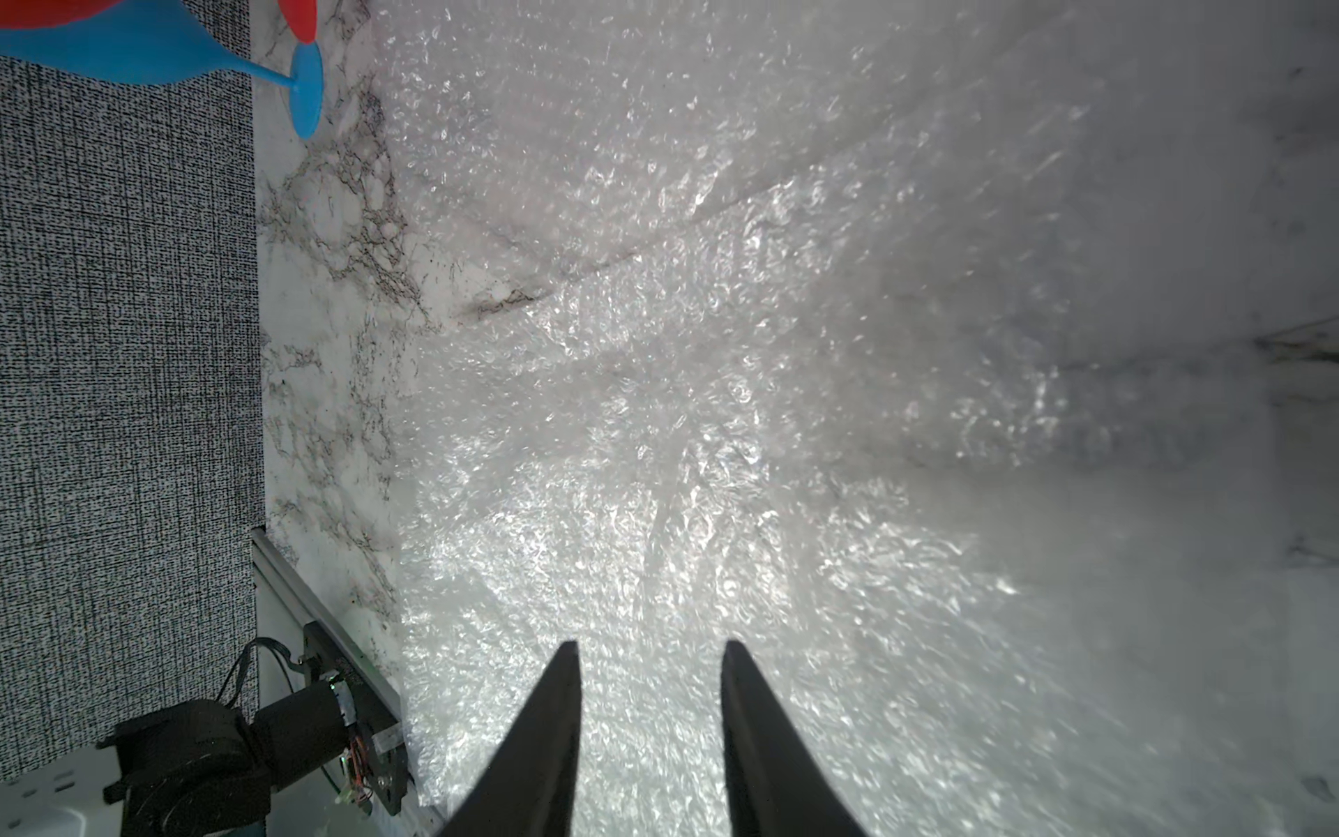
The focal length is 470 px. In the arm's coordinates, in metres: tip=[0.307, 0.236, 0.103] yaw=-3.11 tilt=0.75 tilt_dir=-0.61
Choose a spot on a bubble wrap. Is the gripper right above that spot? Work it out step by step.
Bubble wrap: at (811, 425)
Spot straight below the gripper: (808, 549)
Offset right in the picture ≈ 0.000 m
Offset up in the picture ≈ 0.042 m
Picture right, in the arm's axes = (cos(yaw), sin(yaw)) = (cos(-3.11), sin(-3.11)) = (-1.000, -0.032)
Picture up, in the arm's axes = (-sin(yaw), cos(yaw)) = (0.032, -1.000)
Move = offset right · picture right + offset up · picture up = 0.000 · (-1.000, -0.032) + 0.042 · (0.032, -1.000) = (0.001, -0.042) m
Target = tip + move = (0.307, 0.236) + (0.001, -0.042) = (0.308, 0.194) m
Length of the move = √(0.001² + (-0.042)²) = 0.042 m
Lined up (within 0.02 m)? 0.042 ≥ 0.02, so no
